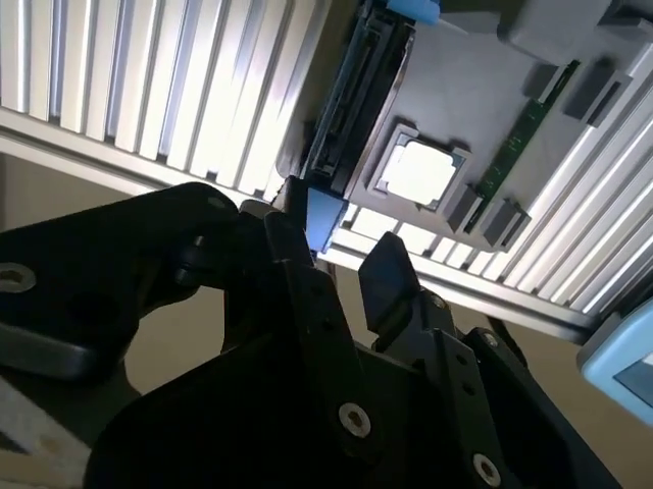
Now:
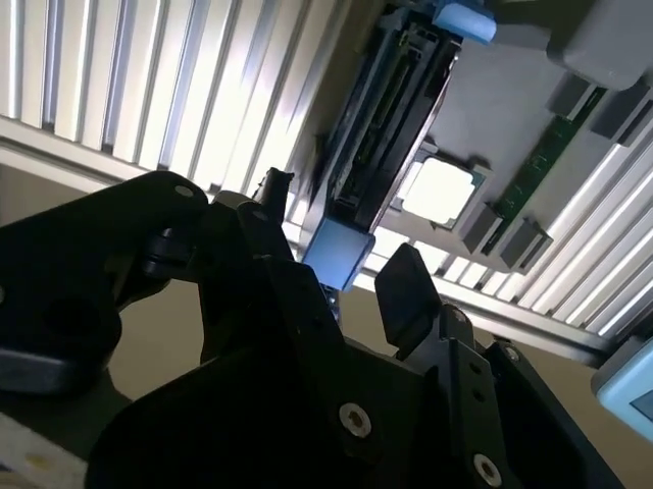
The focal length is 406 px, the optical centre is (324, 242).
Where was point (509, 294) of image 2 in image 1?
[495, 274]
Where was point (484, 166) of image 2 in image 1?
[464, 149]
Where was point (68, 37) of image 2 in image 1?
[72, 34]
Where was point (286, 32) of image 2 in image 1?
[274, 25]
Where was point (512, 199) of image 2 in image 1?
[491, 179]
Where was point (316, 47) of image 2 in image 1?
[303, 38]
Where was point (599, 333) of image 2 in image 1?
[583, 311]
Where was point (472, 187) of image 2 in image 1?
[453, 169]
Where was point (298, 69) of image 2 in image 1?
[286, 58]
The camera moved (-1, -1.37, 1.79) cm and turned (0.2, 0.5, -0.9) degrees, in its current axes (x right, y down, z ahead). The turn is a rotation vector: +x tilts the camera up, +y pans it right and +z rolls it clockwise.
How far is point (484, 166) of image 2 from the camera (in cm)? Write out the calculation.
In image 1: (464, 149)
Lens distortion: small
With the camera's turn undone = (464, 149) rotated by (-0.2, -0.5, 0.9) degrees = (461, 153)
Shift in x = 461 - 484 = -23 px
Pixels from centre = 461 - 324 = 137 px
Depth = (focal length · move right - pixels from centre · move ahead) / shift = (406 · (-1) - 137 · 1.79) / (-23) = (-406 - 245.23) / (-23) = -651.23 / (-23) = 28.3 cm
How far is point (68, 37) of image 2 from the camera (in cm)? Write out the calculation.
In image 1: (72, 34)
Lens distortion: small
With the camera's turn undone = (72, 34) rotated by (-0.2, -0.5, 0.9) degrees = (71, 31)
Shift in y = 31 - 37 = -6 px, too small to triangulate
Depth by eye ≈ 25.8 cm
